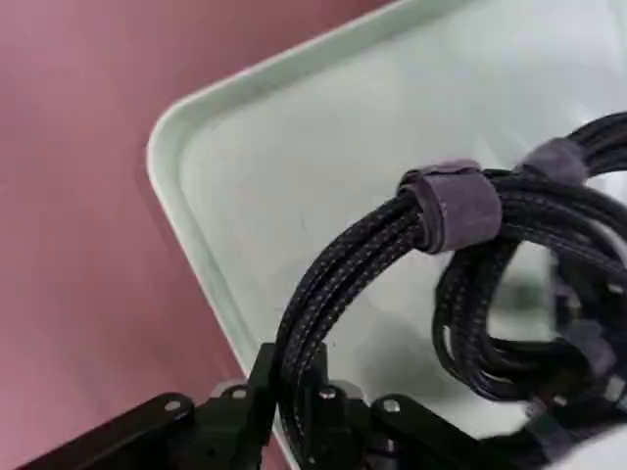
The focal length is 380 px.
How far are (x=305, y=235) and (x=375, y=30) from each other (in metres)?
0.115

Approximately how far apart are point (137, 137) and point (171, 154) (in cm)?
2.1

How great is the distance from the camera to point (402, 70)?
202 mm

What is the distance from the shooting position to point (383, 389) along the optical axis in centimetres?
22.7

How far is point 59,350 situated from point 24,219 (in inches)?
3.06

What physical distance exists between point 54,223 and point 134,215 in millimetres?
45

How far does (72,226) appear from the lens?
0.692ft

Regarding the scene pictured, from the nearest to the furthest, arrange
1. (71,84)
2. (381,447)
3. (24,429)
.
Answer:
(381,447), (71,84), (24,429)

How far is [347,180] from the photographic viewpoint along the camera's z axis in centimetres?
21.0

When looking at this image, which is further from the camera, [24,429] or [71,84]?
[24,429]

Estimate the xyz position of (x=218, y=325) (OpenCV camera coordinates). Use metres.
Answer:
(-0.056, 0.050, 0.221)

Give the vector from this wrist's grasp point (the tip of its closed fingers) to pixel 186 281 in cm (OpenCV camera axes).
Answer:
(-6.5, -2.7, 6.1)

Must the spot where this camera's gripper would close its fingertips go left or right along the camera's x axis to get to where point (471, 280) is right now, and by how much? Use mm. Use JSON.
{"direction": "right", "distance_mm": 64}

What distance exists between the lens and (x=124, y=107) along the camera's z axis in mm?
202

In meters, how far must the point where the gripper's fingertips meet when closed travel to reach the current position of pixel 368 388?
0.089

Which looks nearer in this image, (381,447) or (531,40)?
(381,447)

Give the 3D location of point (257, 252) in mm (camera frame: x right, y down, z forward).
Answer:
(-33, 7, 215)

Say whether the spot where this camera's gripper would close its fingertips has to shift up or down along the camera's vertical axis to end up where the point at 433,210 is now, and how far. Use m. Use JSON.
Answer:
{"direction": "up", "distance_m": 0.060}

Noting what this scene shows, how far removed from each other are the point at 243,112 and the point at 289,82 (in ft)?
0.096

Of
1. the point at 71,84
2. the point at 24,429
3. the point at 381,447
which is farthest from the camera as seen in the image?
the point at 24,429

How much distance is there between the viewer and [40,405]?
22.6 cm

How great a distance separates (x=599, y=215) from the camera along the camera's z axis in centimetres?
12.1

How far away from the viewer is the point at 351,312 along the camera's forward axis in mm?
220

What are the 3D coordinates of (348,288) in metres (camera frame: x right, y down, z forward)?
(0.010, 0.015, 0.117)

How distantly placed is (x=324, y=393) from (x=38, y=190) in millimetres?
197

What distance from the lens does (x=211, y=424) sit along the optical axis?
93mm

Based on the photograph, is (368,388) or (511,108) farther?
(368,388)
